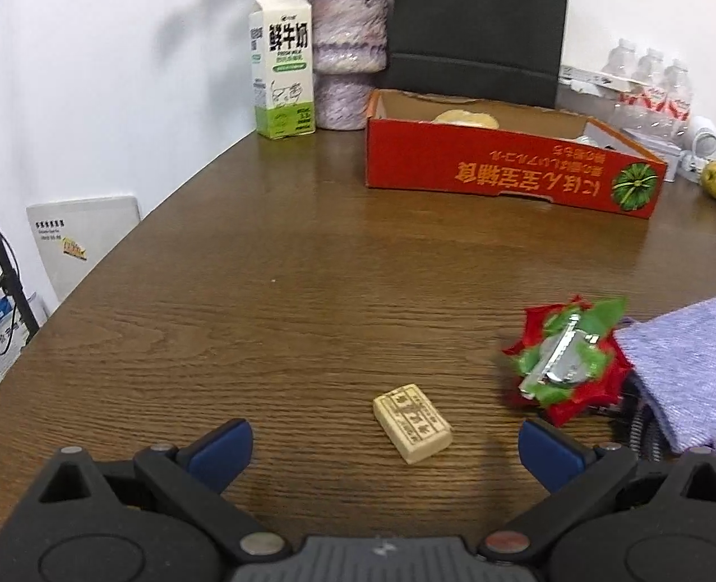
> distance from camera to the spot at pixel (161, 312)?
9.6 in
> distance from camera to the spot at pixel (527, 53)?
20.0 in
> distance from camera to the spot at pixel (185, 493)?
2.8 in
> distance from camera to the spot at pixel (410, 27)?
20.4 in
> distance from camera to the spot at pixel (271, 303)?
9.9 in
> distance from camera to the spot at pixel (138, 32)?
25.0 in
